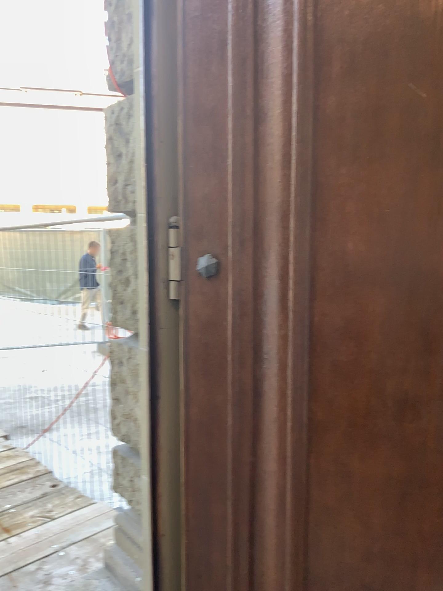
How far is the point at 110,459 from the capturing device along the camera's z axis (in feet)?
7.30

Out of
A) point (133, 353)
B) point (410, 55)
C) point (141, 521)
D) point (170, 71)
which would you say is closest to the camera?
point (410, 55)

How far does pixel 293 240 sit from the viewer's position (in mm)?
1182

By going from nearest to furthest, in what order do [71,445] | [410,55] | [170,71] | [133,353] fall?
[410,55]
[170,71]
[133,353]
[71,445]

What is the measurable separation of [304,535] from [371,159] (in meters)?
0.95

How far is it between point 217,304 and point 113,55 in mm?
1312

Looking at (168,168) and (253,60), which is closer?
(253,60)

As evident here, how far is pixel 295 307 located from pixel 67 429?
405 centimetres

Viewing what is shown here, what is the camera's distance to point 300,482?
1.25m

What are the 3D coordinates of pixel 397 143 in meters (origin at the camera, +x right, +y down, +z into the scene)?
(0.39, -0.33, 1.10)

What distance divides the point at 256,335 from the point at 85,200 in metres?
2.03

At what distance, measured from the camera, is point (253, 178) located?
1240 millimetres

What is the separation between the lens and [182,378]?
1357mm

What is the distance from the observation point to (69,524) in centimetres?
268

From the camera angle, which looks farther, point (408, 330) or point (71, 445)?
point (71, 445)

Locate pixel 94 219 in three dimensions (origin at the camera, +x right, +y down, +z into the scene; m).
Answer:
(-0.73, -0.41, 2.87)

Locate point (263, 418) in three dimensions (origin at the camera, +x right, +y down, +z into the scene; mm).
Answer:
(111, 336, 1285)

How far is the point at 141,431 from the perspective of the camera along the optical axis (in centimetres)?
203

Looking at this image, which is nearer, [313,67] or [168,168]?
[313,67]

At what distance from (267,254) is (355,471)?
57 cm

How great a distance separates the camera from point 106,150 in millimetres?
2064

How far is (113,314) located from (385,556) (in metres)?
1.40

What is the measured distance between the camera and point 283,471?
1.25 metres
